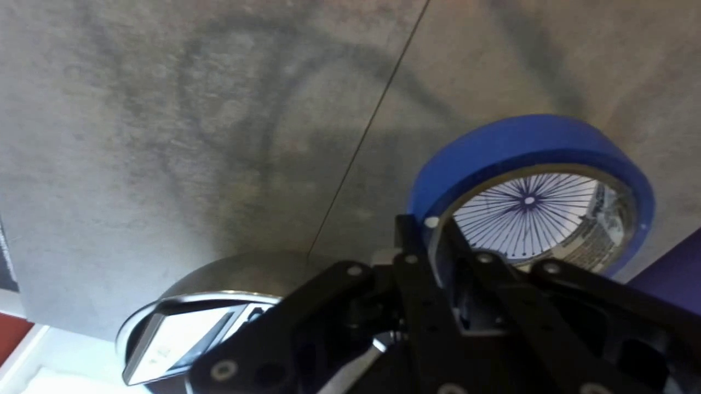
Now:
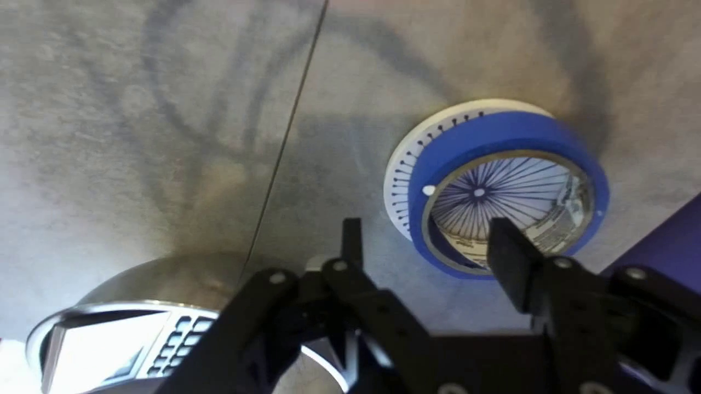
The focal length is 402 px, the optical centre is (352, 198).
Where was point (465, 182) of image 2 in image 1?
[518, 191]
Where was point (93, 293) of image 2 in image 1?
[179, 285]
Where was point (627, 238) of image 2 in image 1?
[664, 245]
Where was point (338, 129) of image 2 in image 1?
[406, 141]
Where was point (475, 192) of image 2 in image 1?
[526, 200]
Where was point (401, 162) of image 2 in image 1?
hidden
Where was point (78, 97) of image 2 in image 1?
[179, 110]
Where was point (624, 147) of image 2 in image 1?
[665, 161]
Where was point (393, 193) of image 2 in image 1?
hidden
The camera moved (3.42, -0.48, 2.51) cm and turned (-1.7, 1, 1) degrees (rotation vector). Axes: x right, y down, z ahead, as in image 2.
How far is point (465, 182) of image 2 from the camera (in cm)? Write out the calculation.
Same point in image 1: (518, 191)
Lens distortion: small
Corrected for the turn = (518, 191) rotated by (1.7, -1, -1) degrees = (510, 176)
Shift in x = 510 - 465 = 45 px
Pixels from centre = 510 - 352 = 158 px
Depth = (focal length × move right - pixels from centre × move ahead) / shift = (402 × 3.42 - 158 × 2.51) / 45 = (1374.84 - 396.58) / 45 = 978.26 / 45 = 21.7 cm
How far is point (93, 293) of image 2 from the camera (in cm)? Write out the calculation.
Same point in image 1: (179, 285)
Lens distortion: small
Corrected for the turn = (179, 285) rotated by (1.7, -1, -1) degrees = (173, 276)
Shift in x = 173 - 93 = 80 px
Pixels from centre = 173 - 352 = -179 px
Depth = (focal length × move right - pixels from centre × move ahead) / shift = (402 × 3.42 - (-179) × 2.51) / 80 = (1374.84 - (-449.29)) / 80 = 1824.13 / 80 = 22.8 cm
